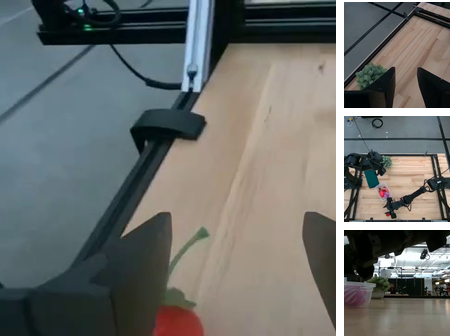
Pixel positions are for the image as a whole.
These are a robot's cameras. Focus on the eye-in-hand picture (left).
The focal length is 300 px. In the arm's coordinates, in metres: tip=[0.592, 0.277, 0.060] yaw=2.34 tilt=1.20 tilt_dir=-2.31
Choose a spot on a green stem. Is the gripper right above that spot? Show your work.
Green stem: pixel (177, 299)
Spot straight below the gripper: (254, 298)
Offset right in the picture ≈ -0.039 m
Offset up in the picture ≈ 0.001 m
Picture right, in the arm's axes = (cos(yaw), sin(yaw)) = (cos(2.34), sin(2.34)) = (-0.696, 0.718)
Picture up, in the arm's axes = (-sin(yaw), cos(yaw)) = (-0.718, -0.696)
Move = offset right · picture right + offset up · picture up = -0.039 · (-0.696, 0.718) + 0.001 · (-0.718, -0.696) = (0.026, -0.029) m
Goal = tip + move = (0.592, 0.277) + (0.026, -0.029) = (0.618, 0.248) m
Length of the move = √(0.026² + (-0.029)²) = 0.039 m
Lined up (within 0.02 m)? 0.039 ≥ 0.02, so no
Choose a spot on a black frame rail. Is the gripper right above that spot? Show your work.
Black frame rail: pixel (134, 183)
Spot straight below the gripper: (254, 298)
Offset right in the picture ≈ -0.077 m
Offset up in the picture ≈ 0.087 m
Picture right, in the arm's axes = (cos(yaw), sin(yaw)) = (cos(2.34), sin(2.34)) = (-0.696, 0.718)
Picture up, in the arm's axes = (-sin(yaw), cos(yaw)) = (-0.718, -0.696)
Move = offset right · picture right + offset up · picture up = -0.077 · (-0.696, 0.718) + 0.087 · (-0.718, -0.696) = (-0.009, -0.116) m
Goal = tip + move = (0.592, 0.277) + (-0.009, -0.116) = (0.583, 0.161) m
Length of the move = √((-0.009)² + (-0.116)²) = 0.116 m
Lined up (within 0.02 m)? 0.116 ≥ 0.02, so no
